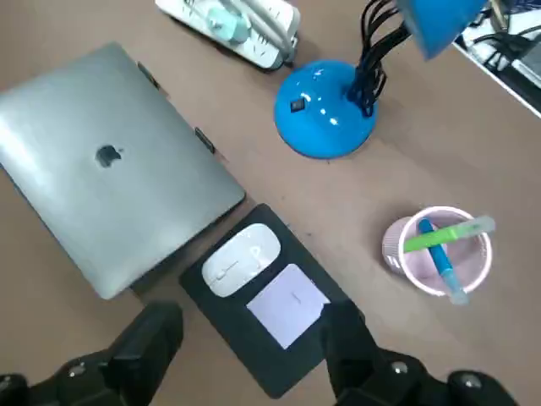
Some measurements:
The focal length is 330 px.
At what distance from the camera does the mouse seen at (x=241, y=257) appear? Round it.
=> It's roughly 17 inches from the lens.
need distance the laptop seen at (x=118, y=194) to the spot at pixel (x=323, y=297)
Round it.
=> Straight line: 11 inches.
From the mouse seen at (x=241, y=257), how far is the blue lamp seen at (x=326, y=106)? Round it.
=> Approximately 9 inches.
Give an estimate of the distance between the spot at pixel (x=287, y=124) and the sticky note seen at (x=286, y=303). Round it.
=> Close to 9 inches.
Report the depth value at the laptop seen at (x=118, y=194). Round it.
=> It's about 16 inches away.
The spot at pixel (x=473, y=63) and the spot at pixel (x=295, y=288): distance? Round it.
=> The distance is about 15 inches.
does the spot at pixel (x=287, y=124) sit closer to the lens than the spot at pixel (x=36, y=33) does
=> yes
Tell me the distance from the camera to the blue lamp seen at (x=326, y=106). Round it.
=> It's about 17 inches away.
